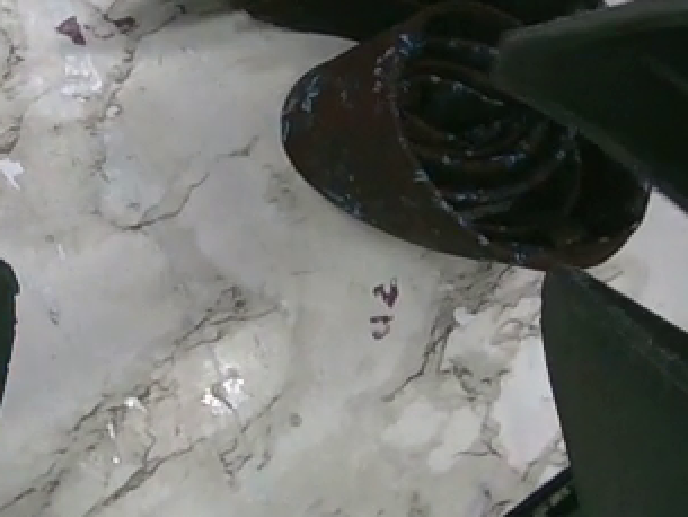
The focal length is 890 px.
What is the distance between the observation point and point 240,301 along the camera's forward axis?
0.928 ft

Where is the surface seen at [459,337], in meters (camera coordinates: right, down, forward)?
(0.042, 0.028, 0.327)

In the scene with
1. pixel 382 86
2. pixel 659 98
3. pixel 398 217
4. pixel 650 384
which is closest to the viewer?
pixel 650 384

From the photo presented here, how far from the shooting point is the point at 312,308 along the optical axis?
29.6cm

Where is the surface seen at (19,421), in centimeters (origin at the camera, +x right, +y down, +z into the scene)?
(-9.0, 4.5, 24.6)

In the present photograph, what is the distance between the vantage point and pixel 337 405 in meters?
0.299

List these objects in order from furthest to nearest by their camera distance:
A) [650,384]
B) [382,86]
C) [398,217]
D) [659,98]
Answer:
[398,217]
[382,86]
[659,98]
[650,384]

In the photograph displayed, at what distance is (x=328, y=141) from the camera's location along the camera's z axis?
272 mm

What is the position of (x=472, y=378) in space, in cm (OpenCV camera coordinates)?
(4.7, 4.3, 32.9)

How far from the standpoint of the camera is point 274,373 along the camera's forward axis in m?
0.287

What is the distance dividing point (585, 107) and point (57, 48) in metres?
0.156

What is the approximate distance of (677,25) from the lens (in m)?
0.161

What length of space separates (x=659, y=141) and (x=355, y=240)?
141 millimetres

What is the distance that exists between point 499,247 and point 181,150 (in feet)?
0.333

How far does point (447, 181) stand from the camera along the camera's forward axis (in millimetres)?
271

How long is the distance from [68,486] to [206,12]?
15.0cm

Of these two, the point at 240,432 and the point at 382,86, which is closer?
the point at 382,86

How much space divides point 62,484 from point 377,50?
152 mm

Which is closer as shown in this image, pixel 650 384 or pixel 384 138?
pixel 650 384

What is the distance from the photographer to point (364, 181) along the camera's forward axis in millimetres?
266

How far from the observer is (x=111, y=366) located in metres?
0.260

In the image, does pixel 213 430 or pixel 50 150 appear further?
pixel 213 430

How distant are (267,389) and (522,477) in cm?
11.2
